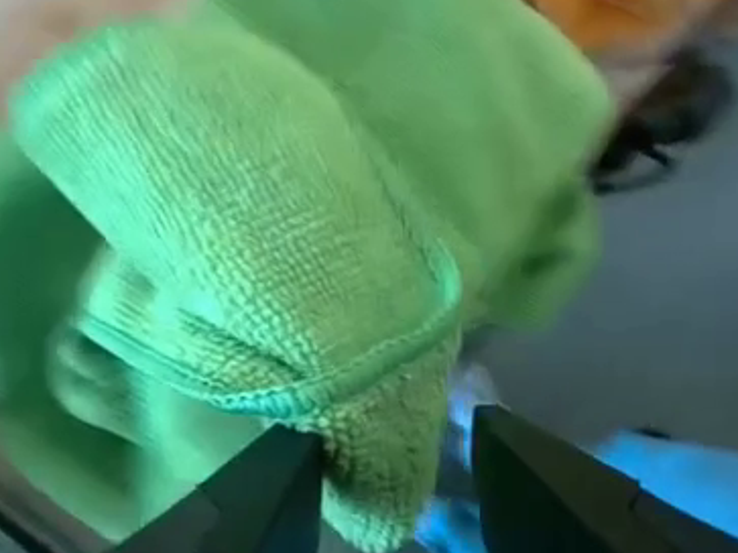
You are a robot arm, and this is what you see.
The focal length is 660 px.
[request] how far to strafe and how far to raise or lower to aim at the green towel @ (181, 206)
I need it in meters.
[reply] Left 0.036 m, up 0.036 m.
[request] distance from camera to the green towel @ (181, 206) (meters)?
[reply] About 0.107 m.
